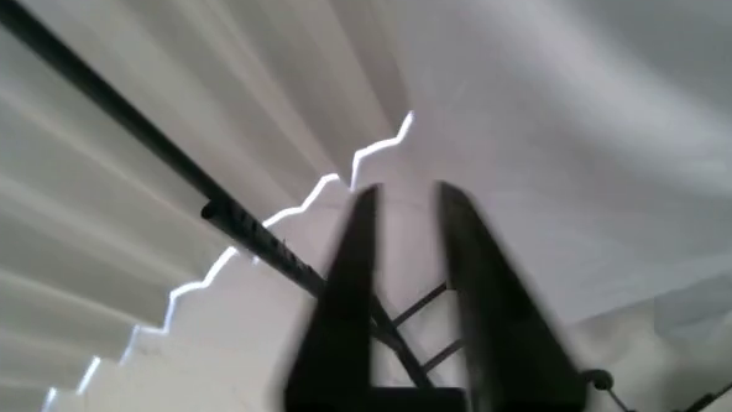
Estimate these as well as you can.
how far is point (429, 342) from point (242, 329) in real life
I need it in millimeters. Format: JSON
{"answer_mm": 597}
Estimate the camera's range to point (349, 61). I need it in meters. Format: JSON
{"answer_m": 1.147}
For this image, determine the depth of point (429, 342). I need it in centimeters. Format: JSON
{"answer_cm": 104.2}
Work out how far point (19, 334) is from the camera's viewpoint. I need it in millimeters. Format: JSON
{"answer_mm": 1131}
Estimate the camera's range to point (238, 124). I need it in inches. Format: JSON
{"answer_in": 44.0}
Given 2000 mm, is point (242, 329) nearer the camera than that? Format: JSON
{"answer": true}
